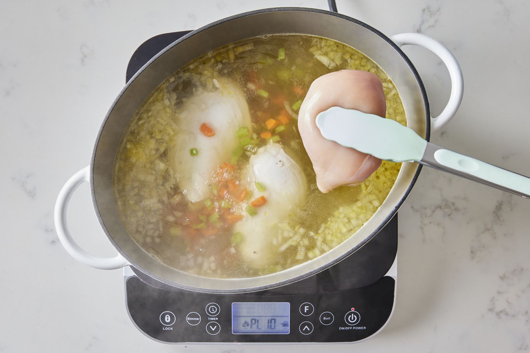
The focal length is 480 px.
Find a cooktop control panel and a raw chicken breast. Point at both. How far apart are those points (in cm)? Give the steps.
Cooktop control panel: pixel (259, 313), depth ≈ 49.5 cm
Raw chicken breast: pixel (276, 204), depth ≈ 49.2 cm
Offset in the image plane ≈ 11.3 cm
Depth offset = 49.5 − 49.2 = 0.3 cm
Straight-line distance = √(offset in the image plane² + depth offset²) = √(11.3² + 0.3²) = 11.3 cm
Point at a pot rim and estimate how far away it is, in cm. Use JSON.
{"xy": [317, 269], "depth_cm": 44.0}
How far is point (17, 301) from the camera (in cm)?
54.4
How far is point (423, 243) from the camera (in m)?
0.53
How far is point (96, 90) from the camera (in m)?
0.54
